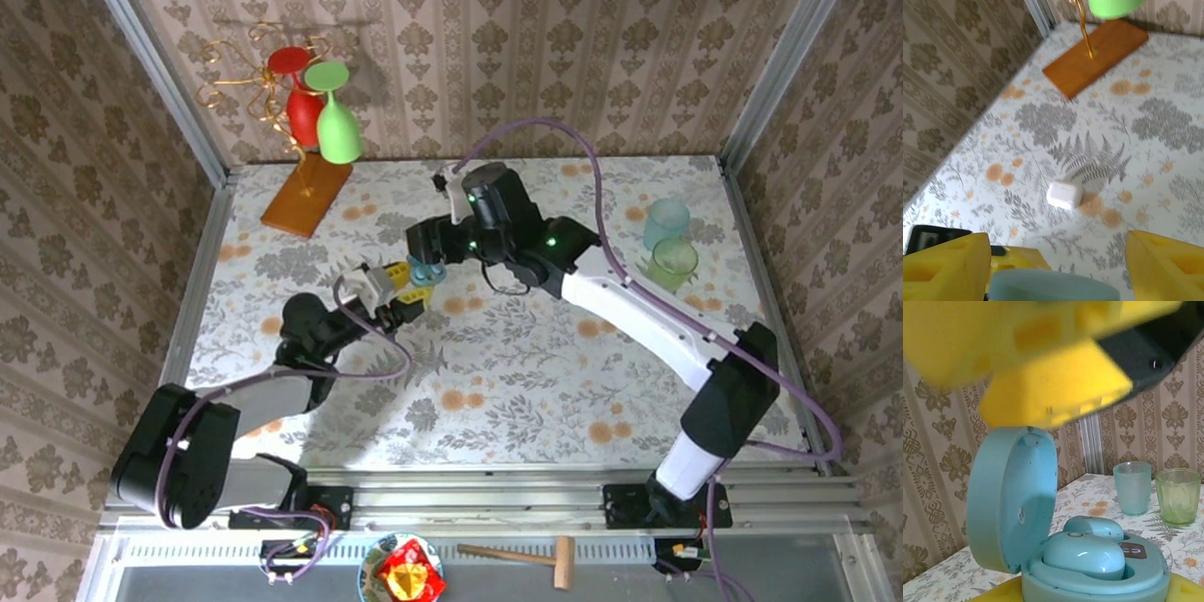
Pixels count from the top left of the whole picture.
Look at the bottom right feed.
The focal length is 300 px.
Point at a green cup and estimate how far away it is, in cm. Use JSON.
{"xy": [1178, 496], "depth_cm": 52.9}
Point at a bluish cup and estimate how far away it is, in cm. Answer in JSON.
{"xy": [1133, 487], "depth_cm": 58.9}
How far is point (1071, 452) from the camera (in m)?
0.868
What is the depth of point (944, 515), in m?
0.565
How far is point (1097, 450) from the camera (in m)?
0.915
